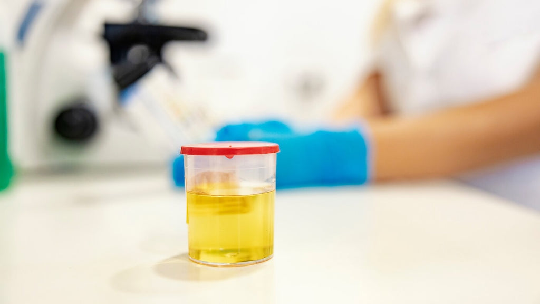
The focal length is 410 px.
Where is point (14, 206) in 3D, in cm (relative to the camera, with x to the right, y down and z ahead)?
(-33, 7, 53)

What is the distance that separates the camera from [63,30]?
0.78m

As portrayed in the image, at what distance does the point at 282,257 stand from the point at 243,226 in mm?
48

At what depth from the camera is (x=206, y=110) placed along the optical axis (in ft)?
2.74

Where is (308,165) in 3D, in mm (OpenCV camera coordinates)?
(60, 21, 648)

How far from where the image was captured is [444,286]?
265 mm

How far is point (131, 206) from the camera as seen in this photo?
1.77ft

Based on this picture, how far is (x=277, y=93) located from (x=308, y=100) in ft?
0.34

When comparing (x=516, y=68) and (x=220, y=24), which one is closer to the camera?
(x=516, y=68)

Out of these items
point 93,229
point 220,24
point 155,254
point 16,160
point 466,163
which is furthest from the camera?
point 220,24

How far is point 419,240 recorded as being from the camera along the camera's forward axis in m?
0.37

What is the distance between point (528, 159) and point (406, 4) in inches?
18.5

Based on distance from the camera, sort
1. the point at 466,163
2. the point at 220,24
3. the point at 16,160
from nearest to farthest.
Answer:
the point at 466,163, the point at 16,160, the point at 220,24

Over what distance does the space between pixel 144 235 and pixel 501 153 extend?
1.79 feet

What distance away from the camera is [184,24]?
1.02 m

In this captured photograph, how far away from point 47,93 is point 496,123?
788 mm

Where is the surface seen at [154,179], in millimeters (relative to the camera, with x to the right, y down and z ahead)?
(-218, 51, 776)

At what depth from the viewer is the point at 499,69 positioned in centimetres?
69

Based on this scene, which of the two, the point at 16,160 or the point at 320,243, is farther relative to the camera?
the point at 16,160

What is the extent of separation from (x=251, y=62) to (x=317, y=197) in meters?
0.67

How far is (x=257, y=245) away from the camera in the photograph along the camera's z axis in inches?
12.2

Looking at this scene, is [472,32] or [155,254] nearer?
[155,254]

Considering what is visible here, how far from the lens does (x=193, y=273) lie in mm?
292
